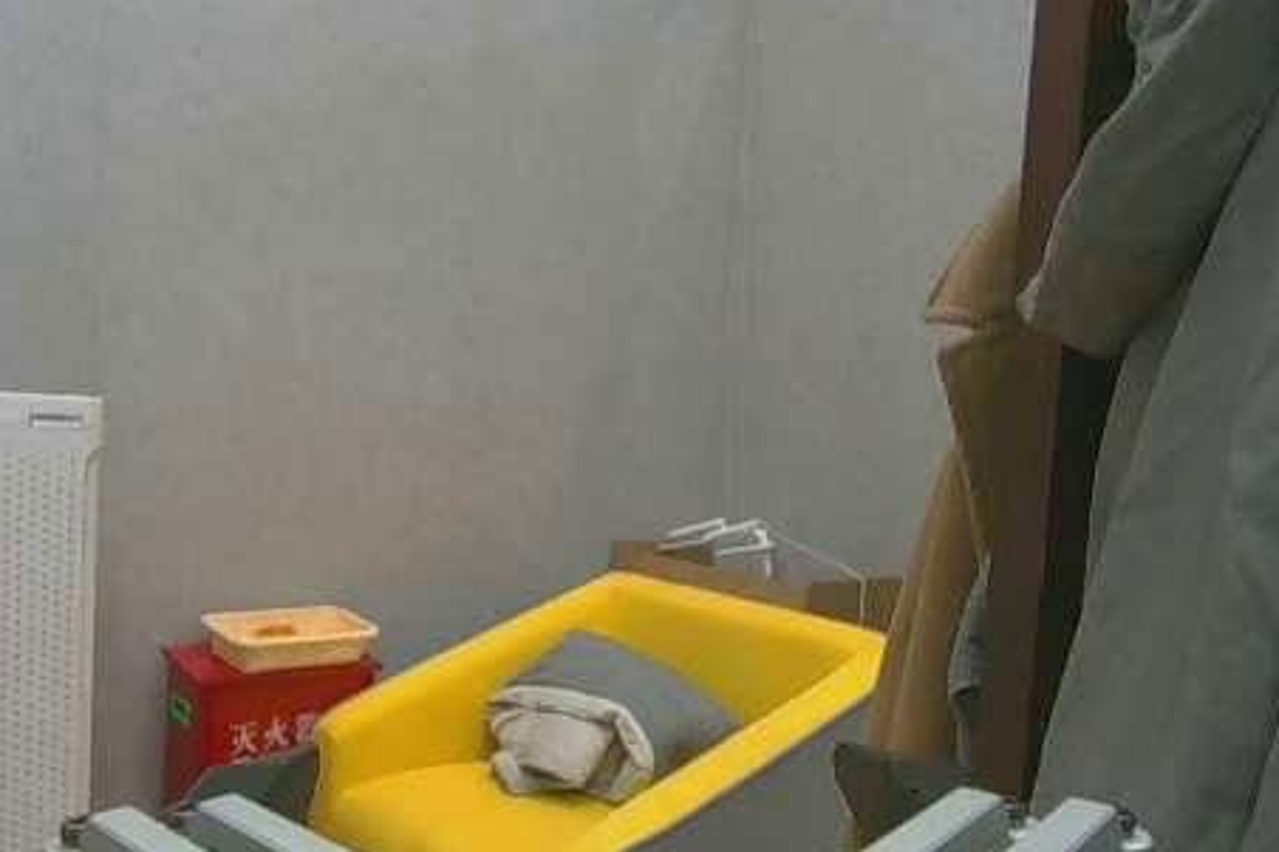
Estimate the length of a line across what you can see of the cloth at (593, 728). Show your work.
Physical span ≈ 35.1 cm
Edges: (515, 790), (668, 669)
Span in the image = √((668 - 515)² + (790 - 669)²) = 195 px
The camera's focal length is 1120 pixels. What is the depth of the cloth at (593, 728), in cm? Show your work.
Depth = focal length × physical span / span in the image = 1120 × 35.1 / 195 = 201.6 cm
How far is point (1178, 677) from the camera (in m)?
0.360
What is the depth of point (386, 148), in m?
2.238
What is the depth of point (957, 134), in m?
2.294
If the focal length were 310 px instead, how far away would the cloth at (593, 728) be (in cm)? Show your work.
Depth = focal length × physical span / span in the image = 310 × 35.1 / 195 = 55.8 cm
